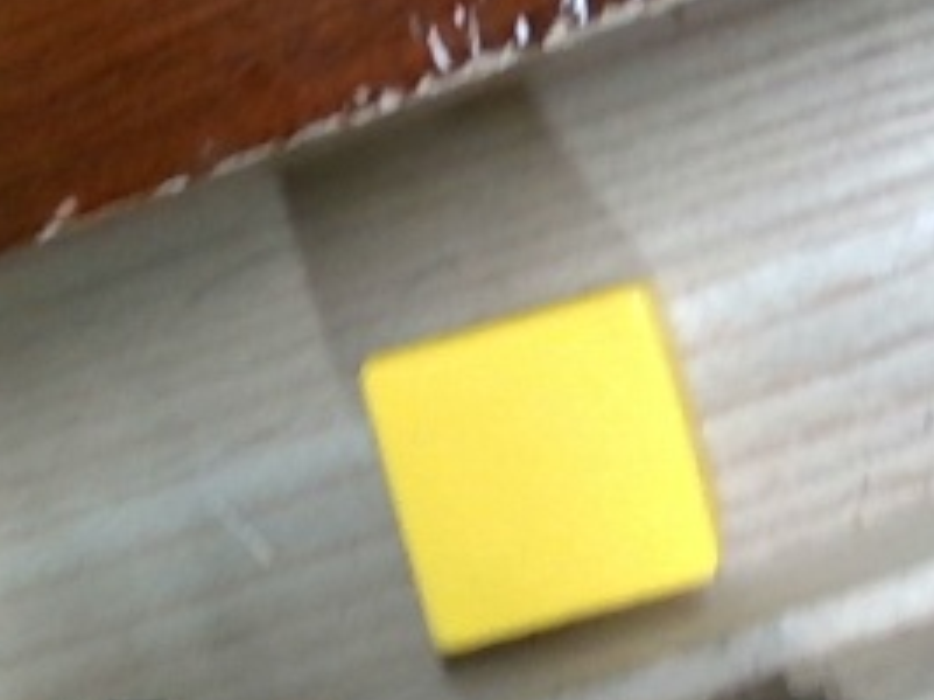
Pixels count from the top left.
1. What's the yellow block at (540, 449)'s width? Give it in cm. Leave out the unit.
4.9
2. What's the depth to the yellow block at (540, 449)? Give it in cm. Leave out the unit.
21.7
